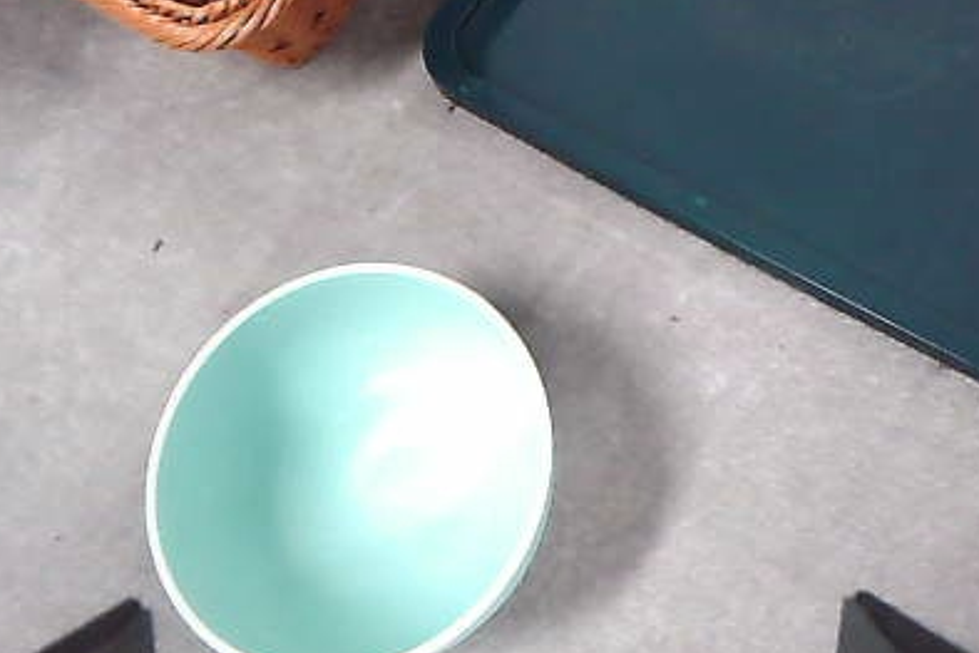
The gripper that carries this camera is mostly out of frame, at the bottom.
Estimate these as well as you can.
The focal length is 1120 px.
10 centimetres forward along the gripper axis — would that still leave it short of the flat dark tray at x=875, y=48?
Yes.

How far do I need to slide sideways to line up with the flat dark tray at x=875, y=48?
Right: 12.4 centimetres.

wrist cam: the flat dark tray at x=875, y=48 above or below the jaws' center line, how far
Up: 3.5 centimetres.

